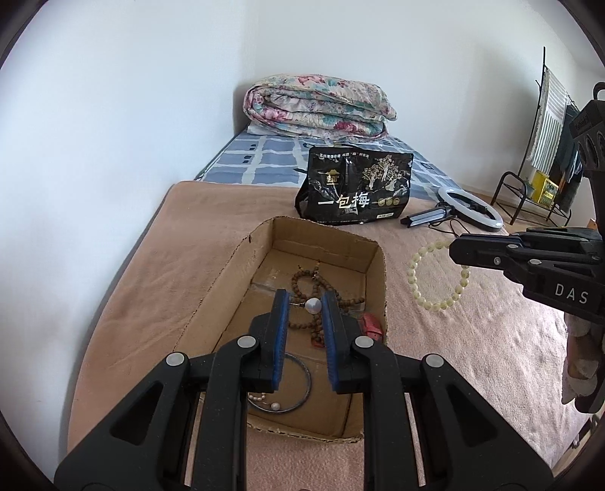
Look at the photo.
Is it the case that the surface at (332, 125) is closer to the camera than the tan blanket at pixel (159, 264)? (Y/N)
N.

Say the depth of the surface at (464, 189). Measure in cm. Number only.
174.9

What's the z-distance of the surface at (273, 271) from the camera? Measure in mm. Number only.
321

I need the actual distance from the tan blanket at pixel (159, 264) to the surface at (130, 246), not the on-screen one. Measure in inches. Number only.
3.4

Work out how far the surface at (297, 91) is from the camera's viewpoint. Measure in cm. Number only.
88.9

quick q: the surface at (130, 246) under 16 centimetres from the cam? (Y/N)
N.

